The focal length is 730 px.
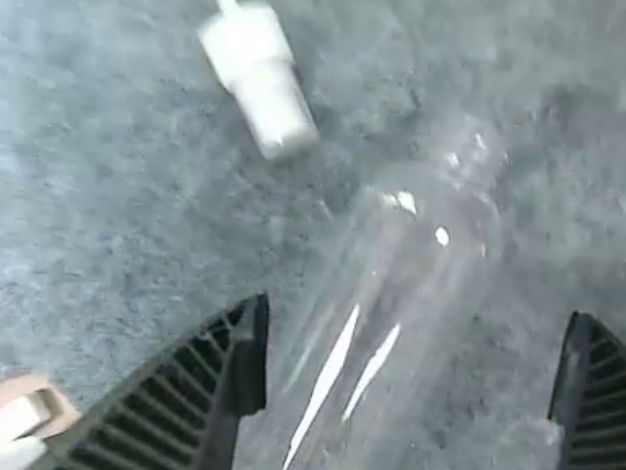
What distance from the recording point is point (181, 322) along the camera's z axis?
0.744 ft

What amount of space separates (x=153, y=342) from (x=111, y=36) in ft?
0.331

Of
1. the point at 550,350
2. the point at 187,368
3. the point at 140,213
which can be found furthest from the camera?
the point at 140,213

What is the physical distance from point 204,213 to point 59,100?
0.065 m

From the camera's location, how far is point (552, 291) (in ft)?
0.658

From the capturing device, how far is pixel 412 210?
0.212 meters

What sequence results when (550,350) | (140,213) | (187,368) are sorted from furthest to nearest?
(140,213) > (550,350) > (187,368)

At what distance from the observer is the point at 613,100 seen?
0.200 m

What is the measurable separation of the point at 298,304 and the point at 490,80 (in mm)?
87

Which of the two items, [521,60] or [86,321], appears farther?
[86,321]

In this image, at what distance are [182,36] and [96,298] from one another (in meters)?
0.088

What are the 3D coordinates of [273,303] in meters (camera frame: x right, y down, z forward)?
(-0.012, 0.020, 0.221)

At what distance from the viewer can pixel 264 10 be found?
0.218 meters

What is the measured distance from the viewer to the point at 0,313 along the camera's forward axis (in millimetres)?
242

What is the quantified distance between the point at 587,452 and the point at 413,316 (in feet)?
0.380

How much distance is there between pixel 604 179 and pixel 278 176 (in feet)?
0.309

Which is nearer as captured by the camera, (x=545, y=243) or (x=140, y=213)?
(x=545, y=243)

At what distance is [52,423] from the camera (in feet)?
0.740

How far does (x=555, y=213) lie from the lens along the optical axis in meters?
0.202

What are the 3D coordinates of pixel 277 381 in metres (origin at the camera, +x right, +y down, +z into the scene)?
(-0.010, 0.043, 0.219)

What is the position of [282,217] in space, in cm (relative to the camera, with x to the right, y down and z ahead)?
(-0.9, -0.5, 22.2)

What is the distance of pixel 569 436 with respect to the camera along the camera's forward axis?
0.322 feet
